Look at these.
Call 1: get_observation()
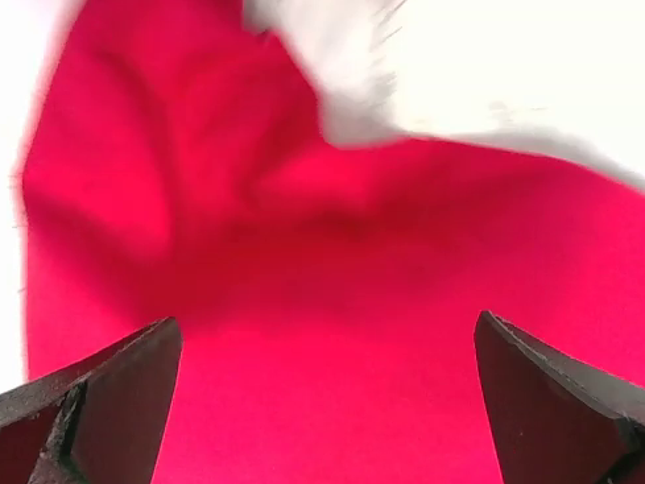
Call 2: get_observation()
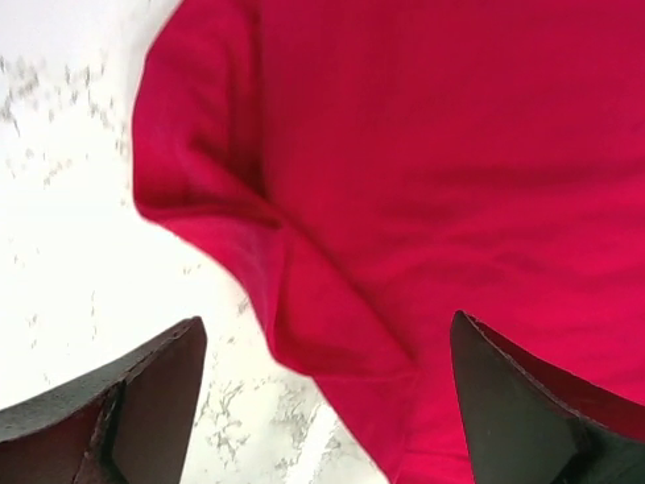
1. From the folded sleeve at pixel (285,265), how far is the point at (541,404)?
Close to 147 mm.
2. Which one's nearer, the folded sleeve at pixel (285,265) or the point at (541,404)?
The point at (541,404) is closer.
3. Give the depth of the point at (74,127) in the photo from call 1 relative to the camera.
Approximately 204 mm.
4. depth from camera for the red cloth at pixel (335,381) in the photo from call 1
Roughly 251 mm.
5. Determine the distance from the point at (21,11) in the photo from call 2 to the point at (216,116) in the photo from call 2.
79 mm
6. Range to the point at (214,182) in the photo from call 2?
Its depth is about 206 mm.
